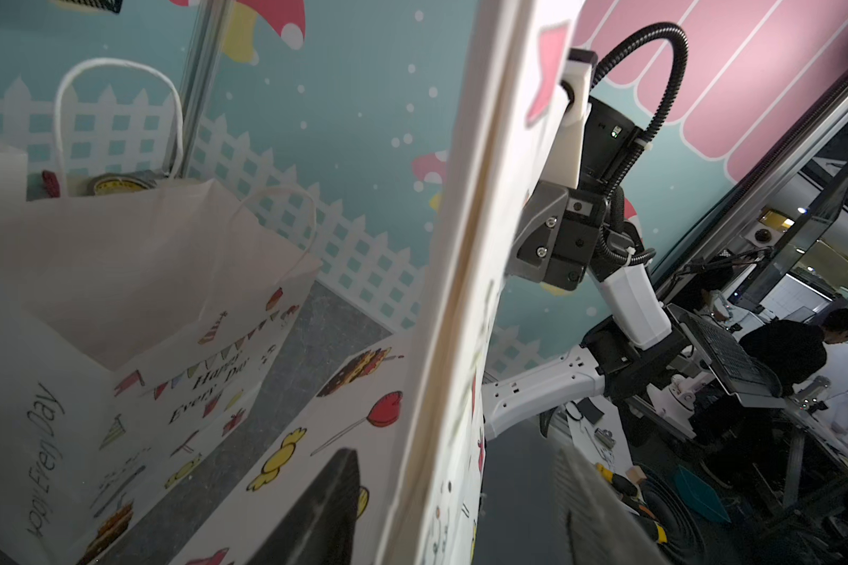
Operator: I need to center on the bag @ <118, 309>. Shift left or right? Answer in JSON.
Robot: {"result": "left"}
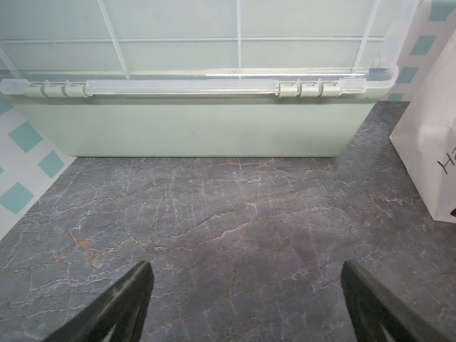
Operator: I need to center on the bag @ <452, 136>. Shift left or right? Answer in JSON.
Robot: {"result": "right"}
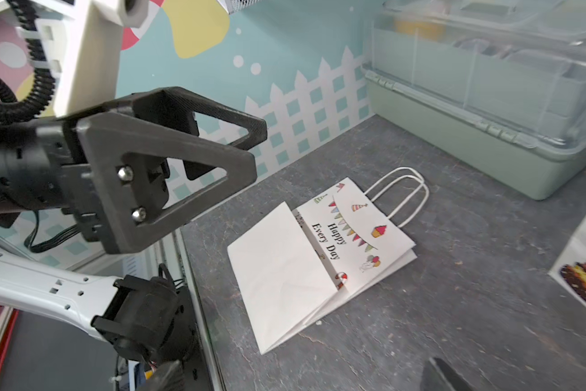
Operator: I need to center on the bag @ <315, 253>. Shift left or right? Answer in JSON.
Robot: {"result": "right"}
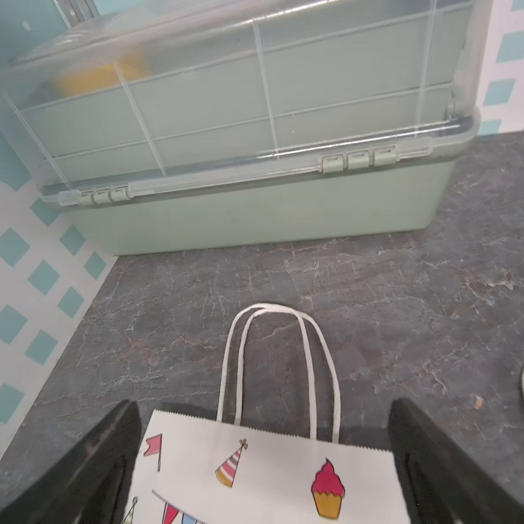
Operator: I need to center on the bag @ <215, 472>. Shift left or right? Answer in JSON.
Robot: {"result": "left"}
